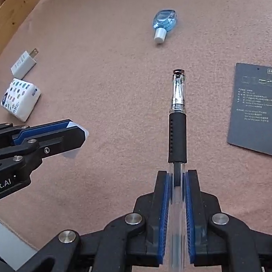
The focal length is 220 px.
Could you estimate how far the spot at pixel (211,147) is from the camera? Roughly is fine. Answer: About 19 centimeters.
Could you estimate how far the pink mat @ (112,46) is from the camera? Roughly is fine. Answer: About 29 centimeters.
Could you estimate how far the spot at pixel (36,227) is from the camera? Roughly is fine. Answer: About 23 centimeters.
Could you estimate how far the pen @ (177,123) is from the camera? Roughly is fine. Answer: About 13 centimeters.
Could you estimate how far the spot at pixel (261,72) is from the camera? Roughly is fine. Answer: About 19 centimeters.
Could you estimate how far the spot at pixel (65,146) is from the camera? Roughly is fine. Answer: About 16 centimeters.
